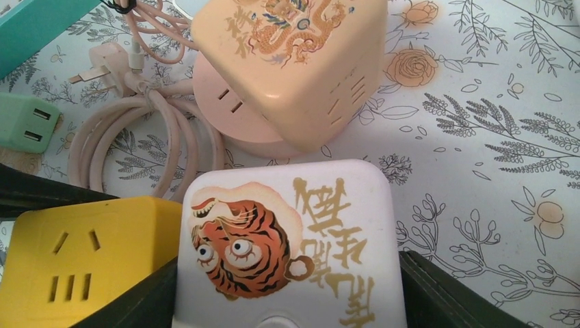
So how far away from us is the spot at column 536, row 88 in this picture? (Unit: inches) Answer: Close to 6.2 in.
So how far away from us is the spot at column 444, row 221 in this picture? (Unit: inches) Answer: Close to 5.9 in.
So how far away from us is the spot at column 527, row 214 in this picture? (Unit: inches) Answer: Close to 5.6 in.
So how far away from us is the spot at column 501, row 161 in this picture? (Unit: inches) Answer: Close to 6.0 in.
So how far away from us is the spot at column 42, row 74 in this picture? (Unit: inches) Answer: Close to 10.1 in.
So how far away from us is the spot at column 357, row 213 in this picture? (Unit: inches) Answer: Close to 2.9 in.
